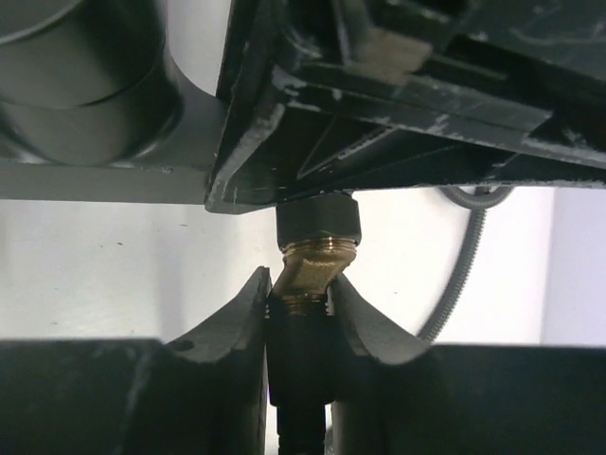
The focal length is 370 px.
Query: What's the camera's distance to the spot at <561, 113> (mm)? Just the number.
Result: 73
Query: Is the gap between the camera and the spot at <71, 32> smaller than 34 millimeters?
Result: No.
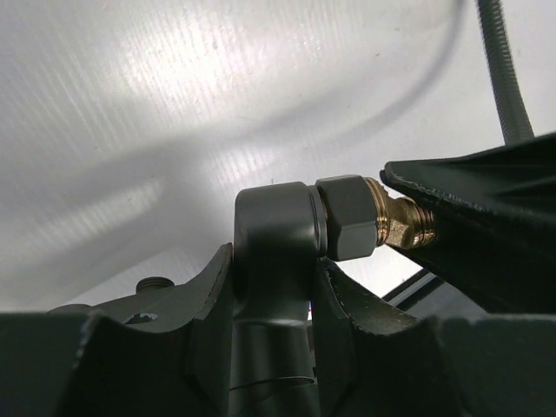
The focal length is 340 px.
Query: What's the camera's distance to the spot at <15, 155> (mm)? Just the number.
Result: 157
Query: Is the gap between the camera and the spot at <119, 225> smaller than 100 millimeters?
Result: No.
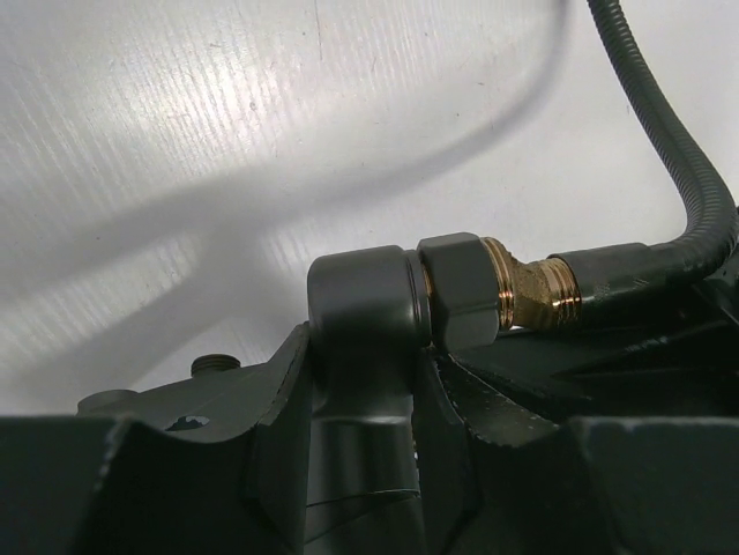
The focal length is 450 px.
Query: What's the camera's distance to the spot at <106, 384> (mm)? Just the number.
Result: 196
Query: Is the gap between the camera and the spot at <17, 96> smaller than 320 millimeters?
Result: Yes.
